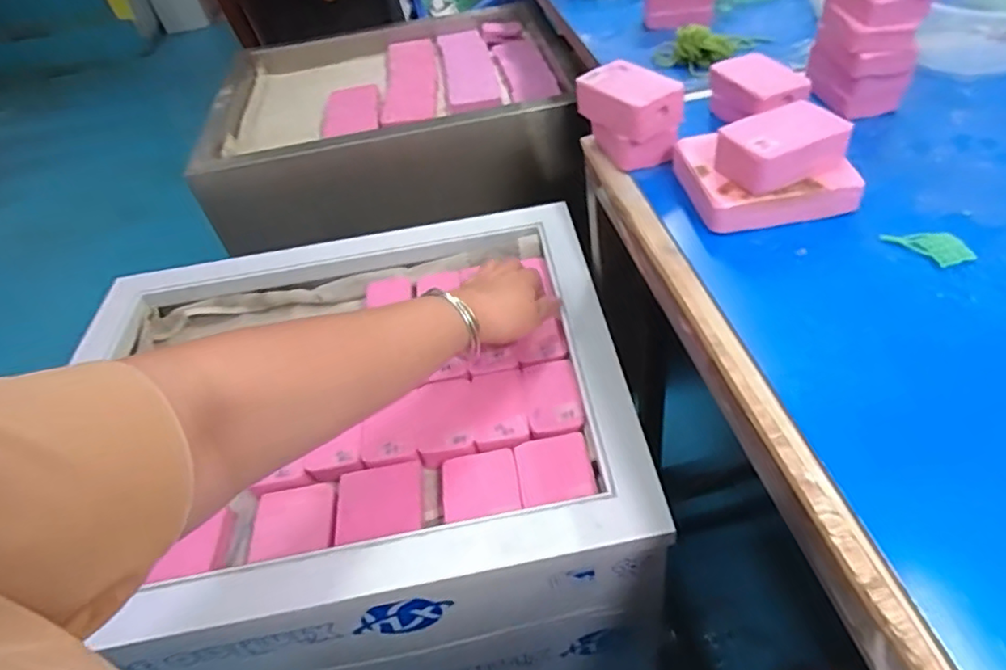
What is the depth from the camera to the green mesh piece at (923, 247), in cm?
35.7
